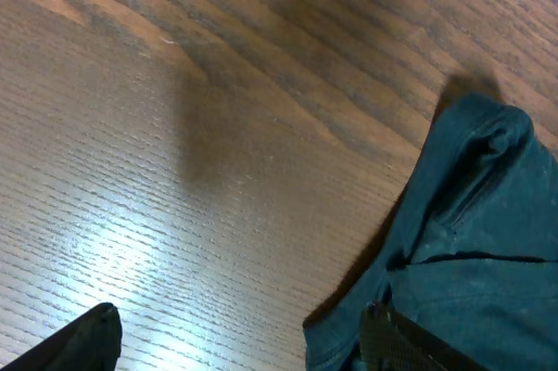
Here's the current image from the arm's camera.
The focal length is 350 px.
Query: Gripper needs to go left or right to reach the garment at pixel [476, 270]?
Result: Pretty sure it's right.
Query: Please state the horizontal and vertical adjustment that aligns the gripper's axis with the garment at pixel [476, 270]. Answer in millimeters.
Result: It's 139 mm right and 58 mm down.
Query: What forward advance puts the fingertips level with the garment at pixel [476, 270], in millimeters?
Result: Around 96 mm forward.
